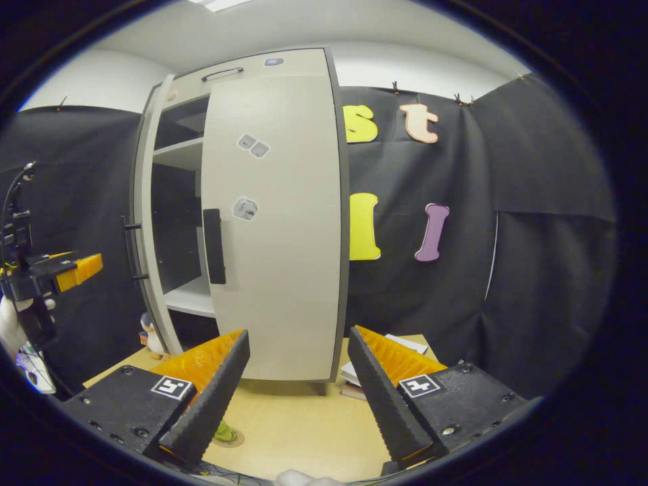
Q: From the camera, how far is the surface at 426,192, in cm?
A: 85.9cm.
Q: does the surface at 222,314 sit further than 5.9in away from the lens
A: Yes.
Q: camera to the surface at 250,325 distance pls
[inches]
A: 14.6in.
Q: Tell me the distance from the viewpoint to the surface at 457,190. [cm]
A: 83.5cm.
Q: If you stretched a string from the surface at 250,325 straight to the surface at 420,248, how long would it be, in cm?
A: 80.2cm.
